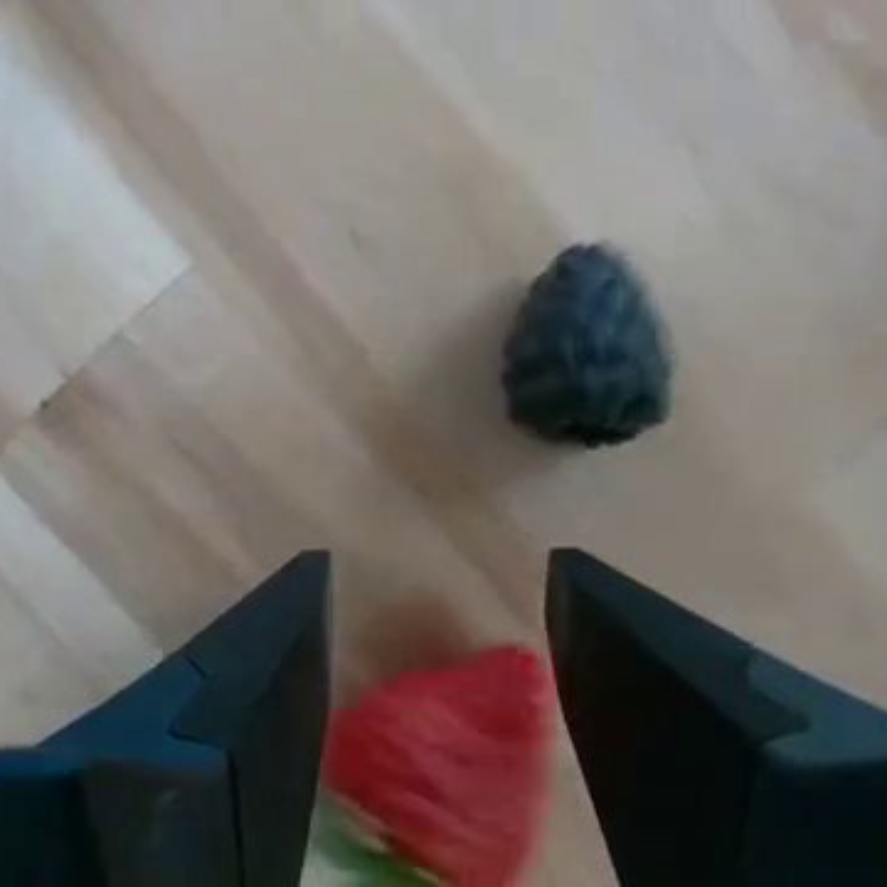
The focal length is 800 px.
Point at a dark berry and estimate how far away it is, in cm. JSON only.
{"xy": [582, 343], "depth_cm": 10.3}
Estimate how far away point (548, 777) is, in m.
0.129
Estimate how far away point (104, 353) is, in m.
0.125
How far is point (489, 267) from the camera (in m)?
0.124
